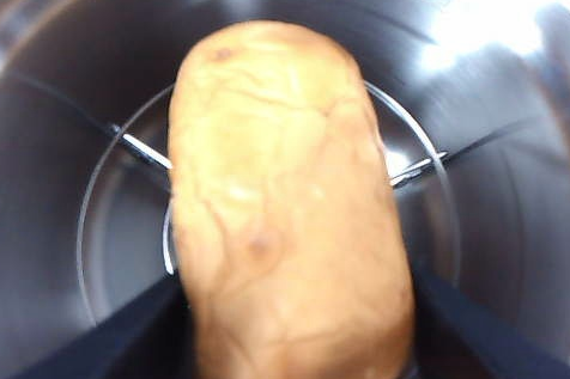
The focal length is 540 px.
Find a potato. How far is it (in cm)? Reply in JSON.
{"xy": [293, 268], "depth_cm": 9.7}
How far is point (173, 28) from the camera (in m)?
0.140
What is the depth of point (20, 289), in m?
0.126
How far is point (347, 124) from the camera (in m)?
0.111
